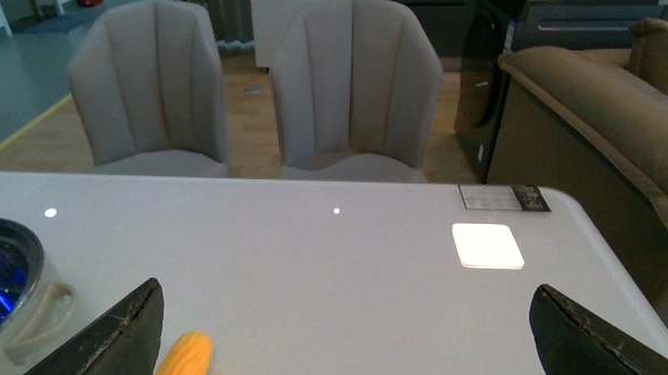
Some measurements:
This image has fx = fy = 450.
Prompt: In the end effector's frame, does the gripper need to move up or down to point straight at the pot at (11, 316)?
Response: Down

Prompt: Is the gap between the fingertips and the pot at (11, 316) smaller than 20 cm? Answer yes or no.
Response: No

